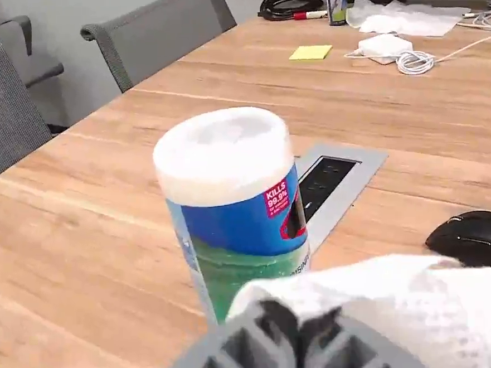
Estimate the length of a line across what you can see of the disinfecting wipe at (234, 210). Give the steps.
Actual size ≈ 9.8 cm
Edges: (175, 230), (297, 189)
Size in the image = √((297 − 175)² + (230 − 189)²) = 129 px
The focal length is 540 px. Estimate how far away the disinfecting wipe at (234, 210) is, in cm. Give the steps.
Depth = focal length × actual size ÷ size in the image = 540 × 9.8 ÷ 129 = 41.0 cm
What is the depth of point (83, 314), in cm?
57.3
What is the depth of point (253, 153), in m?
0.388
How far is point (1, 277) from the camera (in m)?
0.650
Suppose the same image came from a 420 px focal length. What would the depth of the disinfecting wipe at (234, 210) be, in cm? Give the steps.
Depth = focal length × actual size ÷ size in the image = 420 × 9.8 ÷ 129 = 31.9 cm
